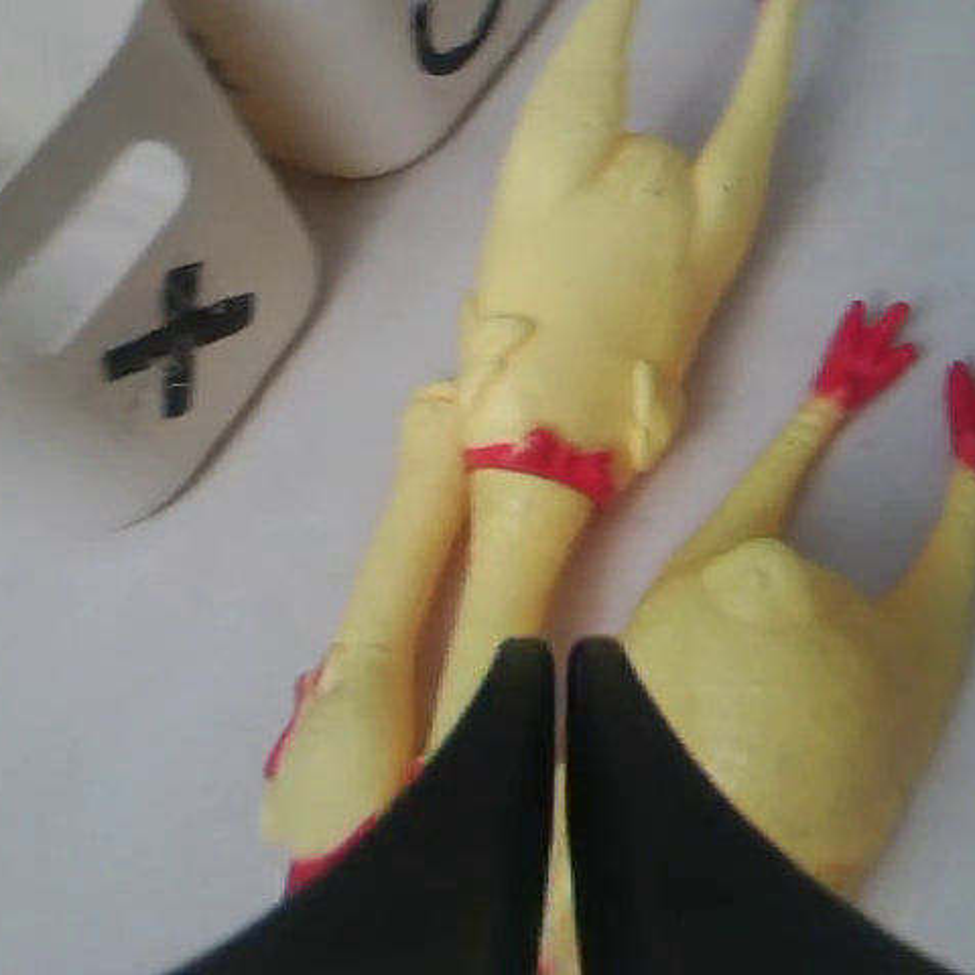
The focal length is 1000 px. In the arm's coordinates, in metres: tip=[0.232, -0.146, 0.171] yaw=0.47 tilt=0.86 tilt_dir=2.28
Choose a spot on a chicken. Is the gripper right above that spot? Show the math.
Chicken: at (809, 691)
Spot straight below the gripper: (730, 848)
Gap right in the image ≈ 0.027 m
Gap up in the image ≈ 0.025 m
Image right, in the arm's axes = (cos(yaw), sin(yaw)) = (cos(0.47), sin(0.47)) = (0.892, 0.453)
Image up, in the arm's axes = (-sin(yaw), cos(yaw)) = (-0.453, 0.892)
Move = gap right · image right + gap up · image up = 0.027 · (0.892, 0.453) + 0.025 · (-0.453, 0.892) = (0.013, 0.035) m
Goal = tip + move = (0.232, -0.146) + (0.013, 0.035) = (0.245, -0.111) m
Length of the move = √(0.013² + 0.035²) = 0.037 m
Lined up (within 0.02 m)? 0.037 ≥ 0.02, so no
